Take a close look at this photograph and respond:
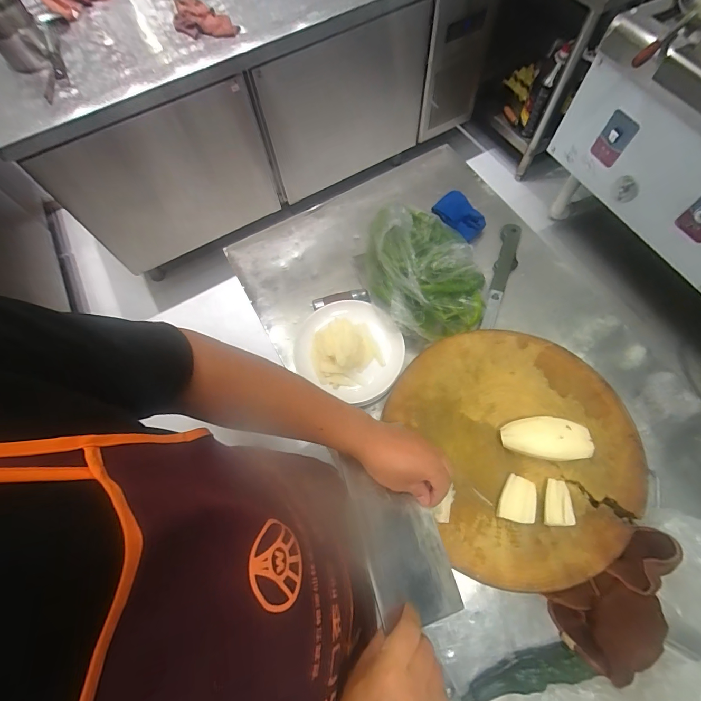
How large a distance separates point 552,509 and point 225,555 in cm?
42.3

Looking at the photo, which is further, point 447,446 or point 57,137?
point 57,137

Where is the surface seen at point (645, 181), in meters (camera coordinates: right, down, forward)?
(0.956, -0.546, 1.166)

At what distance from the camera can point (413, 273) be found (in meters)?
0.630

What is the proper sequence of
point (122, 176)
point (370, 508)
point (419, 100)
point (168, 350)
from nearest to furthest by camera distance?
point (168, 350) < point (370, 508) < point (122, 176) < point (419, 100)

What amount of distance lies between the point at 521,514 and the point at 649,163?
1.265 meters

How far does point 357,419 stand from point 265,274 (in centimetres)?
45.3

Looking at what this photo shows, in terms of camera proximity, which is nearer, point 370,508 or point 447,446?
point 370,508

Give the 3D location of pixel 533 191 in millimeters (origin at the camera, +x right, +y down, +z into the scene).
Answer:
(972, -843, 1908)

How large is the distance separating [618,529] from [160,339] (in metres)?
0.607

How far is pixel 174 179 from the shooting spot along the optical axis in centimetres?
146.3

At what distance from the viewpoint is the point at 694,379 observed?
1.510m

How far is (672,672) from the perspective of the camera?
42.5 cm

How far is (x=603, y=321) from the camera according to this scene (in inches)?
26.48

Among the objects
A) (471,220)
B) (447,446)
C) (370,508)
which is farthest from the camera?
(471,220)

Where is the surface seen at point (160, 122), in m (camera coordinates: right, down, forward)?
(-0.663, -0.798, 1.259)

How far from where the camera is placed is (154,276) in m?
1.802

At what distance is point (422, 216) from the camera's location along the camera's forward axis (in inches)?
27.60

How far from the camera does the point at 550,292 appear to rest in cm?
71.5

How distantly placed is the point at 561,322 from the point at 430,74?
1.467 meters

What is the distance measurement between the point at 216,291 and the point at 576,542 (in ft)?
5.211

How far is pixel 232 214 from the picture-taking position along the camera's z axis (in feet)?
5.281

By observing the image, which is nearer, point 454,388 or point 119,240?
point 454,388
